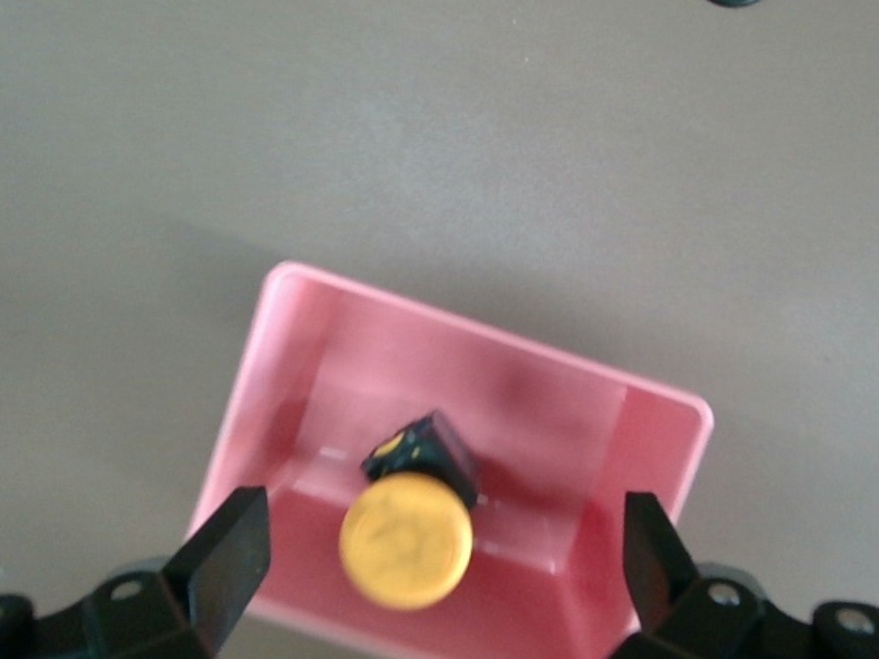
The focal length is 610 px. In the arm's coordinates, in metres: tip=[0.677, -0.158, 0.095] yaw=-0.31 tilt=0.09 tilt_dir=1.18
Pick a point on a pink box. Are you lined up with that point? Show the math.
Pink box: at (660, 418)
Spot straight below the gripper: (459, 448)
Gap right in the picture ≈ 0.072 m
Gap up in the picture ≈ 0.011 m
Picture right, in the arm's axes = (cos(yaw), sin(yaw)) = (cos(-0.31), sin(-0.31)) = (0.952, -0.305)
Picture up, in the arm's axes = (-sin(yaw), cos(yaw)) = (0.305, 0.952)
Move = gap right · picture right + gap up · picture up = 0.072 · (0.952, -0.305) + 0.011 · (0.305, 0.952) = (0.072, -0.011) m
Goal = tip + move = (0.677, -0.158) + (0.072, -0.011) = (0.749, -0.169) m
Length of the move = √(0.072² + (-0.011)²) = 0.073 m
Lined up (within 0.02 m)? 0.073 ≥ 0.02, so no
